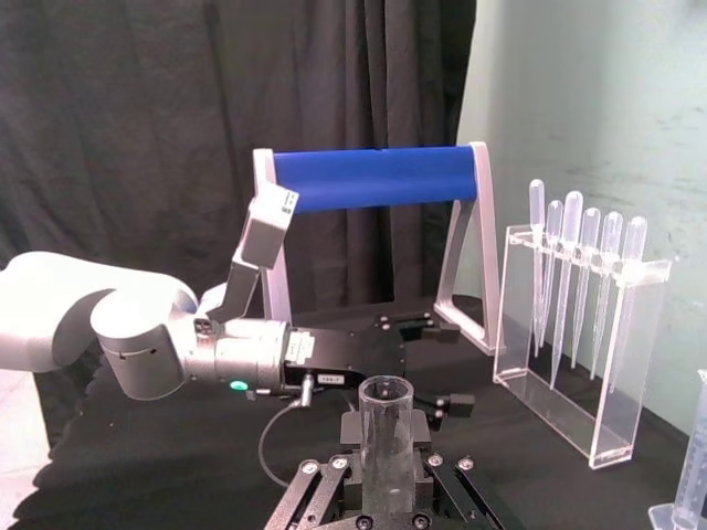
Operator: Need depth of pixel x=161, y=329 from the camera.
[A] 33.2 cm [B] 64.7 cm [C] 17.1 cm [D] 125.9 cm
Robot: [A]
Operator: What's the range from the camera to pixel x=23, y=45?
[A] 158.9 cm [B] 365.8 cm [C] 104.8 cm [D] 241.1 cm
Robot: [C]
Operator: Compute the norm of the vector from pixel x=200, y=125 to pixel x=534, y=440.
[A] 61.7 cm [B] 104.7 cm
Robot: [B]
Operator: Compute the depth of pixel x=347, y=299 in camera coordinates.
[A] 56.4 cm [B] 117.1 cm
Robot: [B]
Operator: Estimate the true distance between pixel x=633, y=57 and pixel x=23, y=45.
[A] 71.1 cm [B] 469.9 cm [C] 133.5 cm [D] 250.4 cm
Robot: [C]
